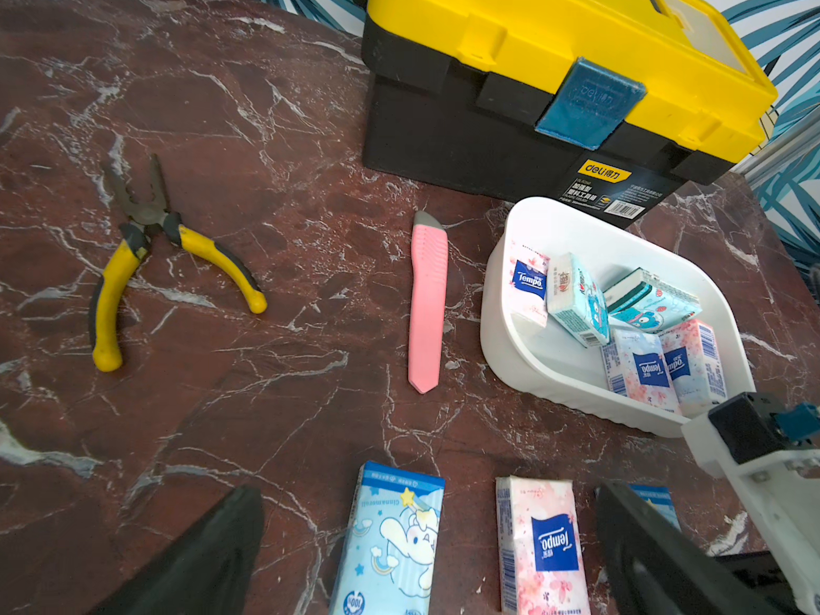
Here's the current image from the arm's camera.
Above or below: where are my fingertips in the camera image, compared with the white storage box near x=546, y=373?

below

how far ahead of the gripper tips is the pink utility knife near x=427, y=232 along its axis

25.3 centimetres

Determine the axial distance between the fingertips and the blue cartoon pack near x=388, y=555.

5.3 centimetres

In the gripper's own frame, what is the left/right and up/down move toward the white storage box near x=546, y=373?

right 8.0 centimetres and down 6.2 centimetres

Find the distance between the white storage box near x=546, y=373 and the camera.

23.9 centimetres

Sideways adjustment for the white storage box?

right 8.0 centimetres

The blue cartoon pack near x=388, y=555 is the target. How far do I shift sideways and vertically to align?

left 2.2 centimetres and down 12.0 centimetres

